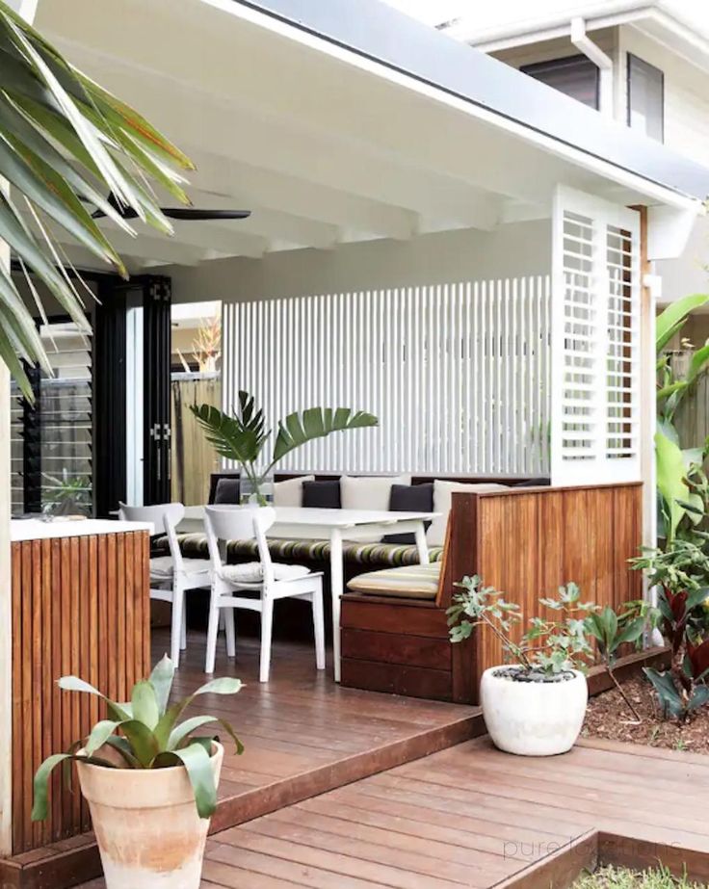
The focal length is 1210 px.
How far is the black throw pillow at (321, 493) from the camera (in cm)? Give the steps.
Endpoints: (301, 493), (341, 493)
Real size ≈ 29.4 cm
Apparent size = 341 − 301 = 40 px
Depth = focal length × real size ÷ apparent size = 1210 × 29.4 ÷ 40 = 889.4 cm
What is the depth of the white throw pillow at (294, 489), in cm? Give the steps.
Endpoints: (274, 505), (314, 476)
Real size ≈ 37.7 cm
Apparent size = √((314 − 274)² + (505 − 476)²) = 49 px
Depth = focal length × real size ÷ apparent size = 1210 × 37.7 ÷ 49 = 931.0 cm
